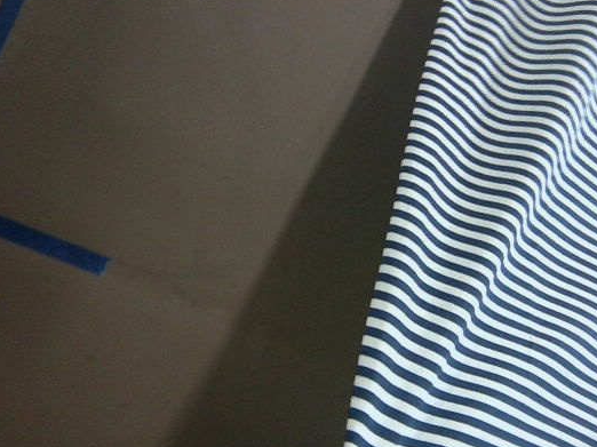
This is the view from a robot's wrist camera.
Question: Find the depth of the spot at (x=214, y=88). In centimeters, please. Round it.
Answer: 26

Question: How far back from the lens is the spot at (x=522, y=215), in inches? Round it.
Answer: 9

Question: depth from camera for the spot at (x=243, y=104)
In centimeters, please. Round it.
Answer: 26

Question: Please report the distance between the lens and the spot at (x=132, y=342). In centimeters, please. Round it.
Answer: 25

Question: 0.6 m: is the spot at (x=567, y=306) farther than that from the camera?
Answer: no

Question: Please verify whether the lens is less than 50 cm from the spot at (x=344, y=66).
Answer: yes

